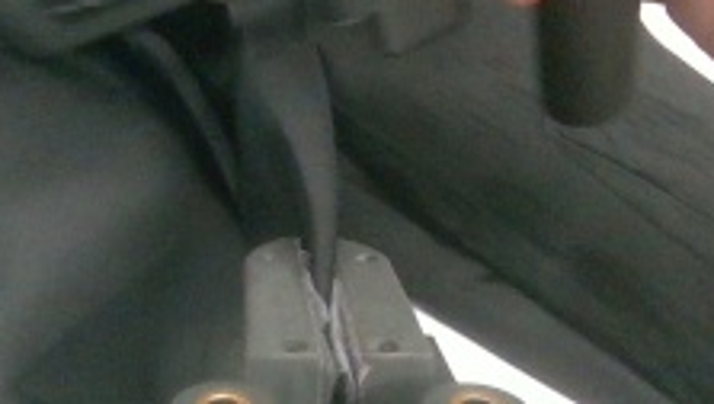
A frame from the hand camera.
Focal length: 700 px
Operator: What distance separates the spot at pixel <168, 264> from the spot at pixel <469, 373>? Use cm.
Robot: 7.5
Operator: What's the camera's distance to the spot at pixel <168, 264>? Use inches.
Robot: 5.5
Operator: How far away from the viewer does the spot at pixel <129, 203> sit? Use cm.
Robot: 14.4
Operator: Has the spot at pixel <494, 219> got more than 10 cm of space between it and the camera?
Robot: Yes.
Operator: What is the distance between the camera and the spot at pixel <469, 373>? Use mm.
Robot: 167
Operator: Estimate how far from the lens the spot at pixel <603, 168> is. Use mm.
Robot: 249
